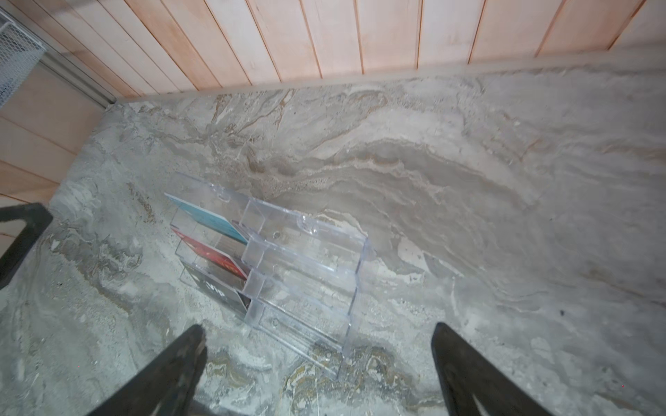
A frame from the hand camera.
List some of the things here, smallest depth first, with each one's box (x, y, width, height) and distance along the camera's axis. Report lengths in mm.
- clear plastic card holder: [242, 270, 109, 82]; 226 mm
- clear plastic card holder: [245, 300, 99, 80]; 230 mm
- clear plastic card holder: [242, 236, 115, 81]; 237 mm

